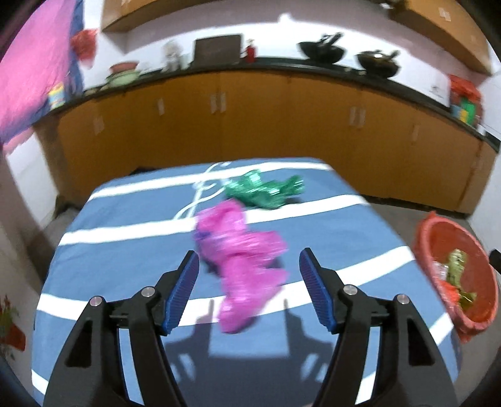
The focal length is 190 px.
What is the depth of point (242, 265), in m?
0.159
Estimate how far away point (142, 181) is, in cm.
36.3
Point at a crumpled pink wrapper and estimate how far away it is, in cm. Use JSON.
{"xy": [241, 260], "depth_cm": 16.4}
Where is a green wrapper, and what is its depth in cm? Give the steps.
Location: (266, 193)
Endpoints: (225, 184), (299, 194)
Span in pixels = sqrt((299 - 225)^2 + (194 - 184)^2) = 75 px
Actual span: about 11.6 cm
Depth = focal length * actual span / span in pixels = 190 * 11.6 / 75 = 29.4 cm
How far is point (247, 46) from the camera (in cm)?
113.9
